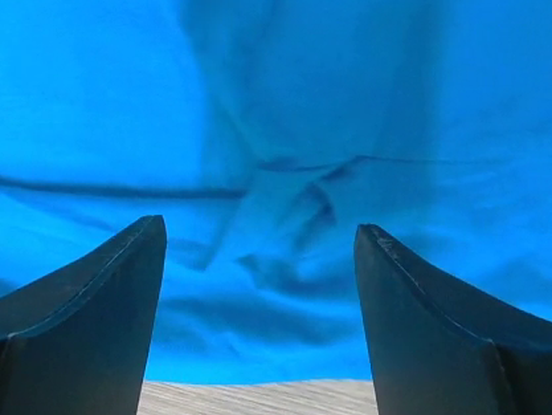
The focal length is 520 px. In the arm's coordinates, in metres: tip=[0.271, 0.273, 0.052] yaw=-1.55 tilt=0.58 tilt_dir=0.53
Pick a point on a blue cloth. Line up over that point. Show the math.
Blue cloth: at (274, 52)
Spot straight below the gripper: (278, 204)
Error right in the image: about -0.003 m
Error up in the image: about 0.048 m
Image right, in the arm's axes = (cos(yaw), sin(yaw)) = (cos(-1.55), sin(-1.55)) = (0.021, -1.000)
Image up, in the arm's axes = (-sin(yaw), cos(yaw)) = (1.000, 0.021)
Move = error right * image right + error up * image up = -0.003 * (0.021, -1.000) + 0.048 * (1.000, 0.021) = (0.048, 0.004) m
New position = tip + move = (0.271, 0.273) + (0.048, 0.004) = (0.319, 0.277) m
Length of the move = sqrt(0.048^2 + 0.004^2) = 0.048 m
Lined up already (within 0.02 m)? 0.048 >= 0.02, so no
